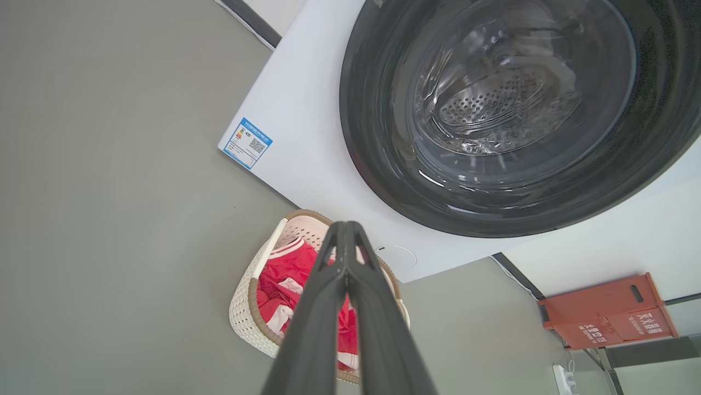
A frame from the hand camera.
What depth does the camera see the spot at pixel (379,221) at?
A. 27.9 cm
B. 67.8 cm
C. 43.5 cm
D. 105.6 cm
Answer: B
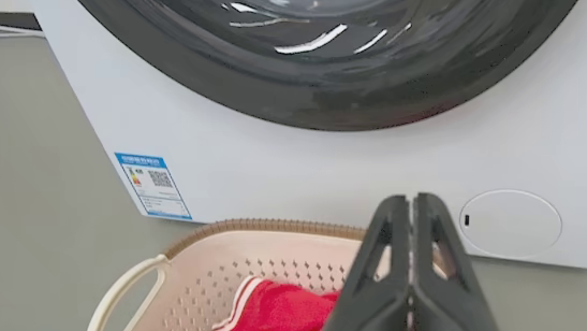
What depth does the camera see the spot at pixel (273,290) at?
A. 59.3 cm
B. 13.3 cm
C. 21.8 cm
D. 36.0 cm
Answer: A
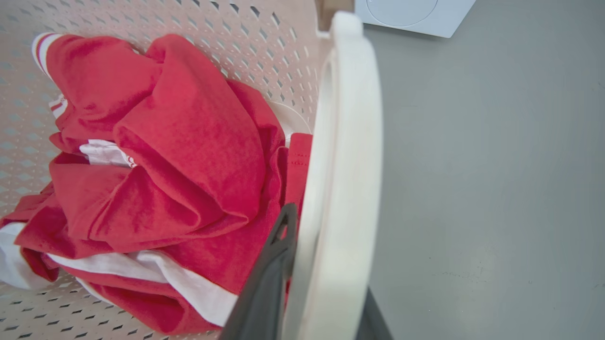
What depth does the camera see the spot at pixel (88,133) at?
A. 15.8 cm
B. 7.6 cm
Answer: A
